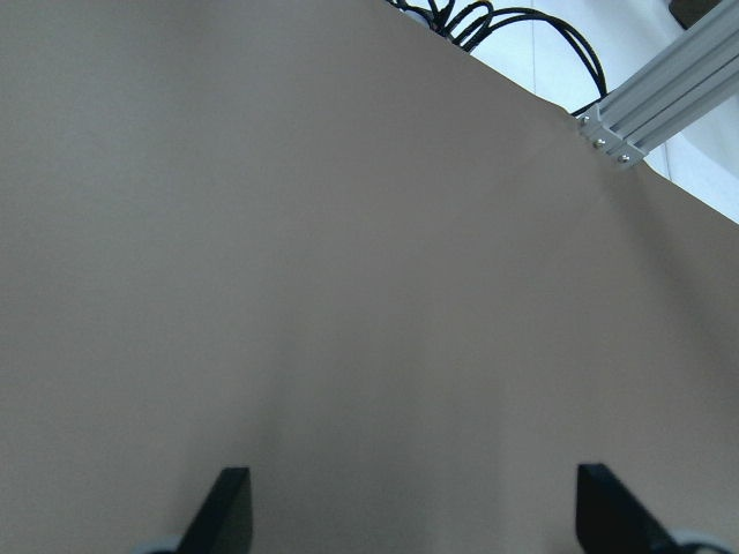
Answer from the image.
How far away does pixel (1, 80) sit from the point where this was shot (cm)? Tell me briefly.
Looks like 26.7 cm.
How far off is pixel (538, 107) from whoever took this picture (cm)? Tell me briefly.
49.8 cm or so.
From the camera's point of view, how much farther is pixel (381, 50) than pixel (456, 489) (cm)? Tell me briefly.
Something like 15.3 cm.
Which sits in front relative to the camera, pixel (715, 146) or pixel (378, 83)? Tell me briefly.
Closer: pixel (378, 83)
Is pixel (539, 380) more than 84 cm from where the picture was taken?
No
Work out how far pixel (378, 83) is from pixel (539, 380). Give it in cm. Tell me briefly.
About 24.6 cm, straight-line.
